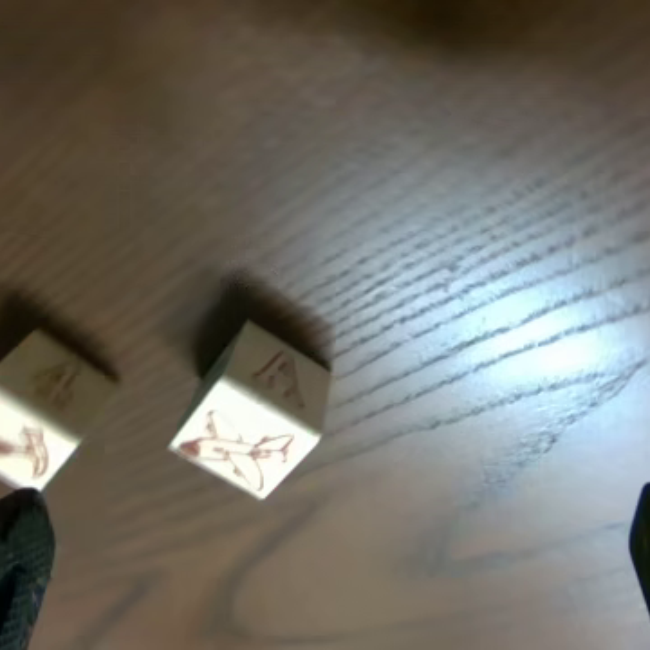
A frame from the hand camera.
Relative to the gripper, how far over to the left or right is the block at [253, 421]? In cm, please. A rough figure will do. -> 2 cm left to line up with the block at [253, 421].
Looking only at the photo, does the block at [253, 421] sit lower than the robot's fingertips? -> Nope.
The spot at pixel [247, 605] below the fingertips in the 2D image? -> Yep.
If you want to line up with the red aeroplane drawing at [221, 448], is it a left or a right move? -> My answer: left.
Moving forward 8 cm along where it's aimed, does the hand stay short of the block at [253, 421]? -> Nope.
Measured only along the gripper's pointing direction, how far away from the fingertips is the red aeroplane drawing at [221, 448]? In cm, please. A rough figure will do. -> Around 5 cm forward.
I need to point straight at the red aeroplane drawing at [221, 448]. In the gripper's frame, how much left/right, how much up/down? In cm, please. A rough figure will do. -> In the gripper frame, pointing the fingers straight at the red aeroplane drawing at [221, 448] calls for a shift of 3 cm left and 2 cm down.
